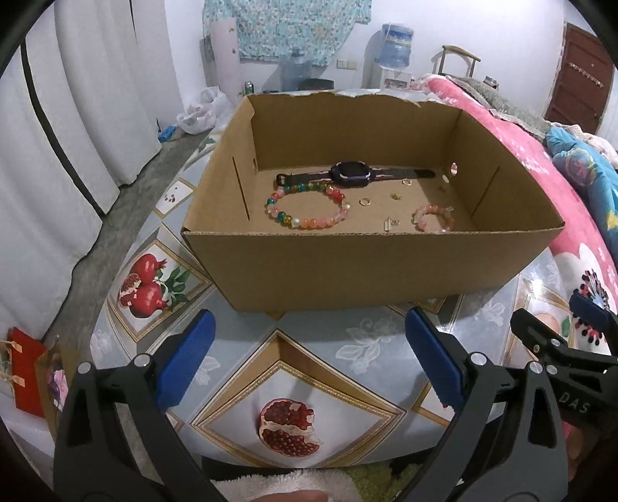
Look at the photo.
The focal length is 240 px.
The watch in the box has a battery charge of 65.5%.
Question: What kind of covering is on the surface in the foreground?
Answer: A cloth printed with fruit and frames

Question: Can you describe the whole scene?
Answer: A wrist or hand-held camera looks over black gripper fingers with blue pads towards an open box with a watch and jewellery inside. Behind it is a room with pale walls, a brown door and a large water bottle. Pink and blue bedding is on the right, and pale curtains hang on the left.

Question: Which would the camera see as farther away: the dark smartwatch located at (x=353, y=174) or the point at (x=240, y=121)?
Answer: dark smartwatch located at (x=353, y=174)

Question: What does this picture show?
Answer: An open container holding a watch and some jewellery sits between dark gripper fingers in a lived-in room.

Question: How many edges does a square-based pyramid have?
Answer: Eight edges

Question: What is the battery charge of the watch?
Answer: The watch's battery charge is 65.5%.

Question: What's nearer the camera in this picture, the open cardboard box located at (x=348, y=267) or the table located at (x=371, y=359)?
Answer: open cardboard box

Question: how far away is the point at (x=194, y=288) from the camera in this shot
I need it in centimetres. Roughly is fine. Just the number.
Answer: 22

